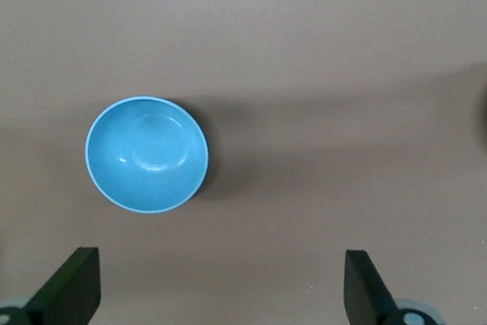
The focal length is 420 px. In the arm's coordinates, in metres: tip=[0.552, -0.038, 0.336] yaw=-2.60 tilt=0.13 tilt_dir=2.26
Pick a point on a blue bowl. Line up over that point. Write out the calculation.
Blue bowl: pixel (146, 147)
Where the gripper would land: (236, 92)
Gap right in the image ≈ -0.110 m
Gap up in the image ≈ -0.061 m
Image right, in the arm's axes = (cos(yaw), sin(yaw)) = (cos(-2.60), sin(-2.60)) = (-0.857, -0.516)
Image up, in the arm's axes = (-sin(yaw), cos(yaw)) = (0.516, -0.857)
Move = gap right · image right + gap up · image up = -0.110 · (-0.857, -0.516) + (-0.061) · (0.516, -0.857) = (0.063, 0.109) m
Target = tip + move = (0.552, -0.038) + (0.063, 0.109) = (0.615, 0.071) m
Distance to move = √(0.063² + 0.109²) = 0.126 m
Lined up already (within 0.02 m)? 0.126 ≥ 0.02, so no
